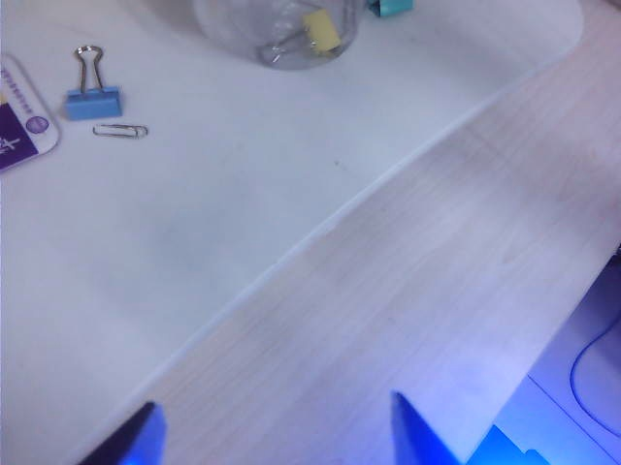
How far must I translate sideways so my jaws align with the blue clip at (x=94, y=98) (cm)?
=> Left 11.2 centimeters.
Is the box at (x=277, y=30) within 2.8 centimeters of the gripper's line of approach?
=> No.
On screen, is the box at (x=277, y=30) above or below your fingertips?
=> Above.
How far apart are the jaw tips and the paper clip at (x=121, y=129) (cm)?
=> 19.8 centimeters.
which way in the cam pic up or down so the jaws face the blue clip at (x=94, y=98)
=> Up.
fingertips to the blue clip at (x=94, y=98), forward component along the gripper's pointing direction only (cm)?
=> 17.6 centimeters.
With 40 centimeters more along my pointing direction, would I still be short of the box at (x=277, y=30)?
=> No.
